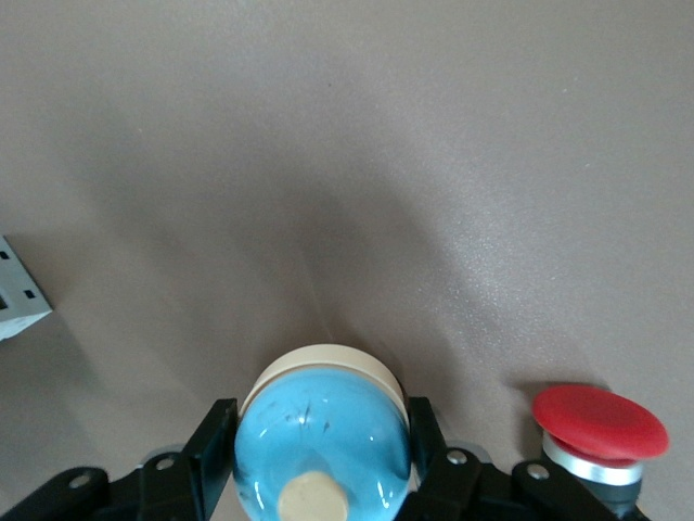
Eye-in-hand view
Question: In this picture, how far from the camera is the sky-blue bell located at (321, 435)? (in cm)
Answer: 12.0cm.

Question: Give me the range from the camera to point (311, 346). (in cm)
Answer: 15.1cm.

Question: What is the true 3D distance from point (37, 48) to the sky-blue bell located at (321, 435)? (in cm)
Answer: 16.9cm.

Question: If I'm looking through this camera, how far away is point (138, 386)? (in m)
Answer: 0.162m.

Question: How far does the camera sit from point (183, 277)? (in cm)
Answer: 15.7cm.

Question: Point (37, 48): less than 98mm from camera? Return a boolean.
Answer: False

